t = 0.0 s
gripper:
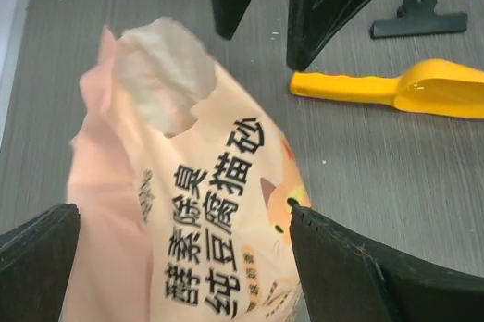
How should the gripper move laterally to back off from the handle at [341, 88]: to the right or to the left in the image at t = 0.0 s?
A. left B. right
A. left
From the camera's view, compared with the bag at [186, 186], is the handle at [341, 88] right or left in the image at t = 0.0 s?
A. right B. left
A. right
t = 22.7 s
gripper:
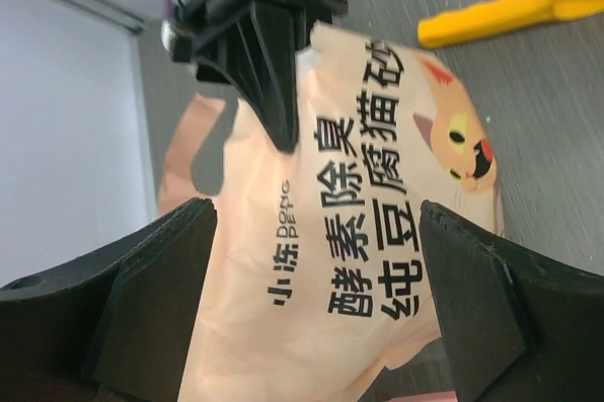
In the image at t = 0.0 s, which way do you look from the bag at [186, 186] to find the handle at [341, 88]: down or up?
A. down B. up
B. up
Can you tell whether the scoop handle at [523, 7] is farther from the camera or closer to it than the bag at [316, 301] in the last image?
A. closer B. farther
B. farther
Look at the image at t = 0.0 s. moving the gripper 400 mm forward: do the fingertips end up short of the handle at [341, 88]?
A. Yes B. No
B. No
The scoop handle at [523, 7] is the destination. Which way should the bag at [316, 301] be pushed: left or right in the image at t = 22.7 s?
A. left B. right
B. right
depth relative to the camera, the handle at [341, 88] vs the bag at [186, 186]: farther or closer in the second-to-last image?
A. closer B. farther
B. farther
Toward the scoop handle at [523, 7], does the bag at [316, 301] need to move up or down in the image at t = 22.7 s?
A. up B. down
A. up
